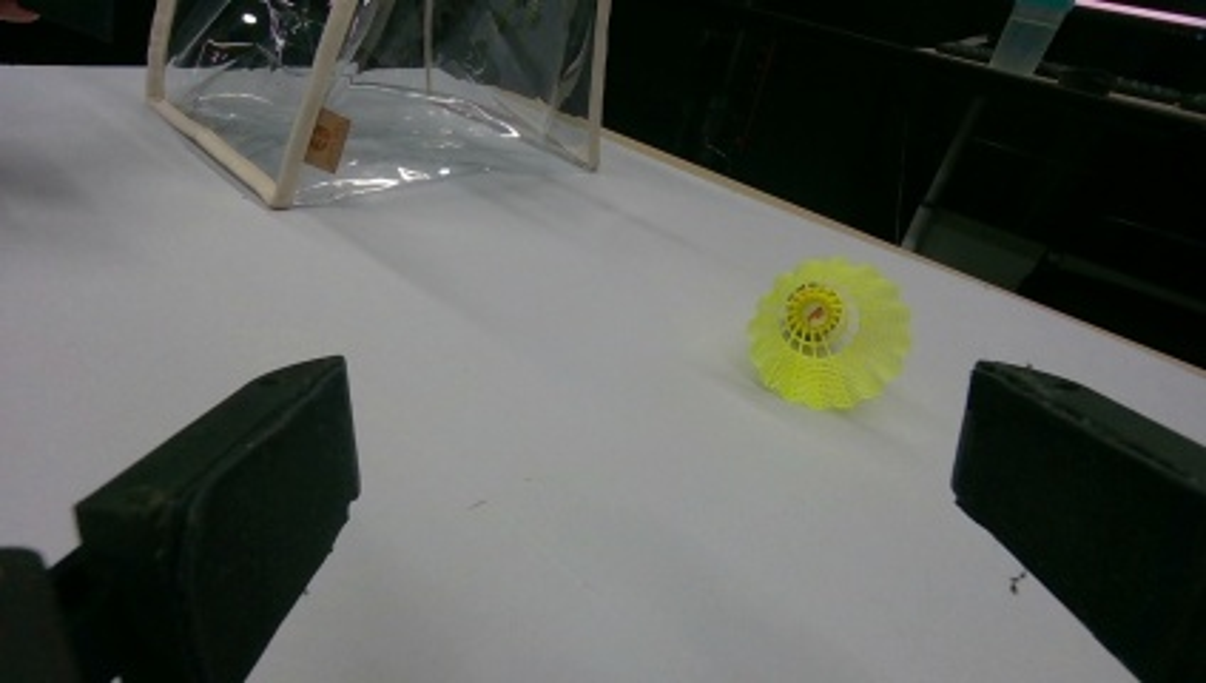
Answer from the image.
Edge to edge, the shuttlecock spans 0.065 m.
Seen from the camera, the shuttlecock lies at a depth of 0.270 m.
